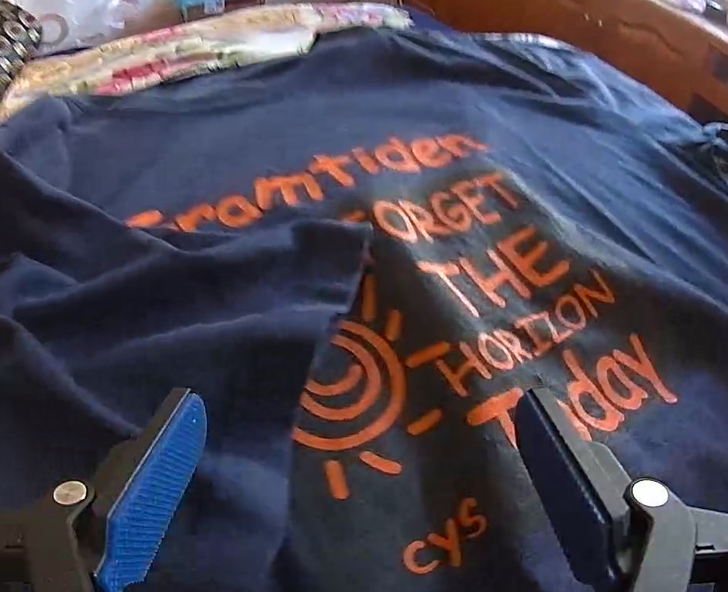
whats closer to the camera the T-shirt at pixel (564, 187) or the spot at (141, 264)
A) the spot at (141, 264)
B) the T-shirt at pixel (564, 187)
A) the spot at (141, 264)
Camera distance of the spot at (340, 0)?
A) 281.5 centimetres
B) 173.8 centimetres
B) 173.8 centimetres
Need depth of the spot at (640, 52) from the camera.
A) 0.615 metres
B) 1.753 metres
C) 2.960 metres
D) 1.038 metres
D) 1.038 metres
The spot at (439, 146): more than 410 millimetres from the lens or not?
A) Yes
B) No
B) No
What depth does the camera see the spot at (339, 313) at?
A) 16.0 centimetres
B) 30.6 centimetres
A) 16.0 centimetres
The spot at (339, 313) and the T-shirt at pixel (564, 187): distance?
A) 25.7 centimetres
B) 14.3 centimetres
B) 14.3 centimetres
